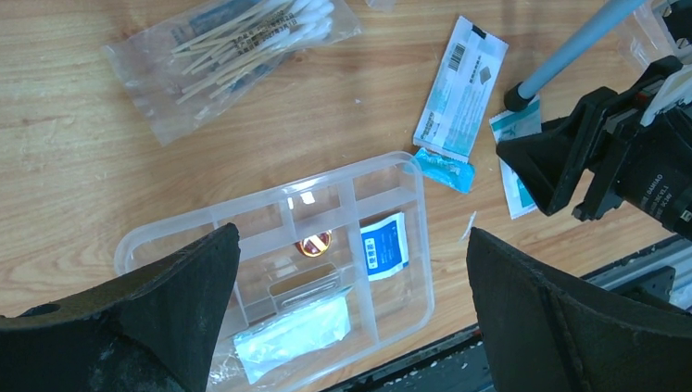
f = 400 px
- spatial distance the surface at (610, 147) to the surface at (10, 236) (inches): 14
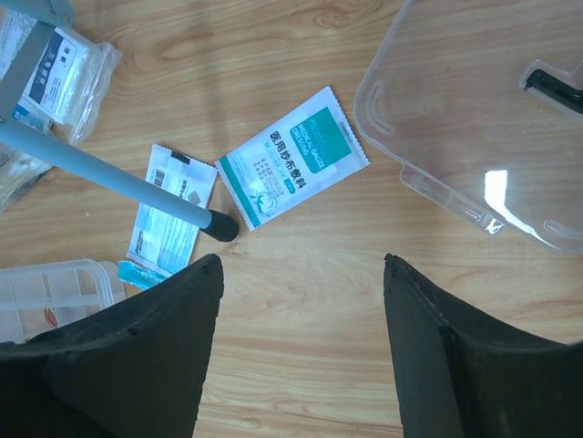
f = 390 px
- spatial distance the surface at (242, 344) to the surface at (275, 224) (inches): 4
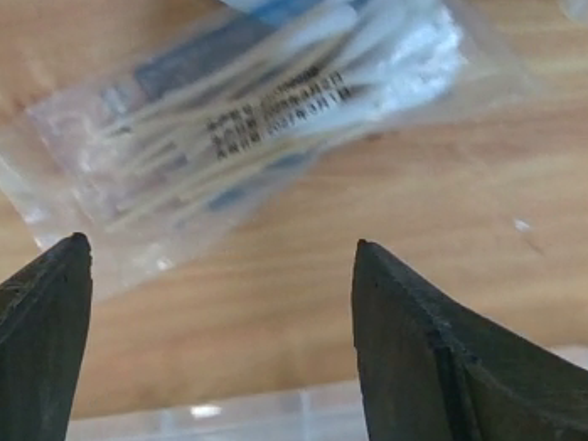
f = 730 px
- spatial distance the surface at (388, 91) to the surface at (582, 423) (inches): 5
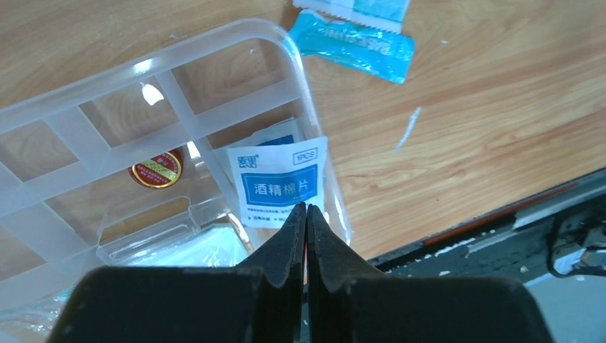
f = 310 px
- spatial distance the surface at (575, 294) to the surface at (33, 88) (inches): 24
